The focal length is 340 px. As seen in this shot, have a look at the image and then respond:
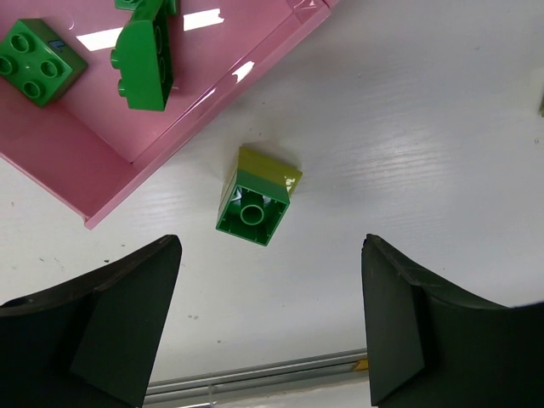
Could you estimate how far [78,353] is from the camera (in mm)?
78

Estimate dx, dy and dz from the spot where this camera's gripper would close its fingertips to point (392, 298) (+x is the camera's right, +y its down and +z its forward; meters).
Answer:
(0.043, 0.012, -0.047)

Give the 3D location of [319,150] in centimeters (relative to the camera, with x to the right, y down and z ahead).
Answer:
(3.3, -3.9, 23.2)

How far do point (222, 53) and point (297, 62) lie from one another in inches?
1.80

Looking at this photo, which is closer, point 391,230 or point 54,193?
point 54,193

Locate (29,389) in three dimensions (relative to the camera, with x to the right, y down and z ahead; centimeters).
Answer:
(-4.9, 3.7, 6.7)

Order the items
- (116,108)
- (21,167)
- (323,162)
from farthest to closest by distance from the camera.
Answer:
(323,162)
(116,108)
(21,167)

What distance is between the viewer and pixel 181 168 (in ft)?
0.763

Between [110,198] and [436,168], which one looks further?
[436,168]

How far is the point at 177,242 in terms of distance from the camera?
0.488 feet

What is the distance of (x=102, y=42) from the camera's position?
0.189m

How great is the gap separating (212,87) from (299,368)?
28.9 cm

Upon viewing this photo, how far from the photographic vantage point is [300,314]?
12.15 inches

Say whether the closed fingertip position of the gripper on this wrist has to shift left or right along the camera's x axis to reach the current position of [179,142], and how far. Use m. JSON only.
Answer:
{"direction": "left", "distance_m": 0.034}

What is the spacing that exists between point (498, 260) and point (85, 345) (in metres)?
0.321

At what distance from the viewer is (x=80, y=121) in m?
0.209

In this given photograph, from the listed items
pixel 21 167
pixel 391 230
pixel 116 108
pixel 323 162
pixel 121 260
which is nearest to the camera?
pixel 121 260

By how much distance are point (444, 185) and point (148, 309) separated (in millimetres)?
226

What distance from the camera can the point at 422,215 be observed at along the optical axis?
26.2 centimetres

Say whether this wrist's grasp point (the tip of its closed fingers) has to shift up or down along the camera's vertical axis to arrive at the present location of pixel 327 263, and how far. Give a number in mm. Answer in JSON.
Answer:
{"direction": "down", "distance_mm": 31}

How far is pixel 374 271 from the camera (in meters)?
0.123

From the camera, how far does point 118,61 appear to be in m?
0.161

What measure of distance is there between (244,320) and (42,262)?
17.5 cm

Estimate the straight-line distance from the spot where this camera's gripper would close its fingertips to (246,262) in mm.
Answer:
130

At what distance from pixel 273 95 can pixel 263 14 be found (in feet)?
0.151

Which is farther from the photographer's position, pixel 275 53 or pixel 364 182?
pixel 364 182

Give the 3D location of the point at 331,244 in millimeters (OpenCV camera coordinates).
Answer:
(49, 30, 271)
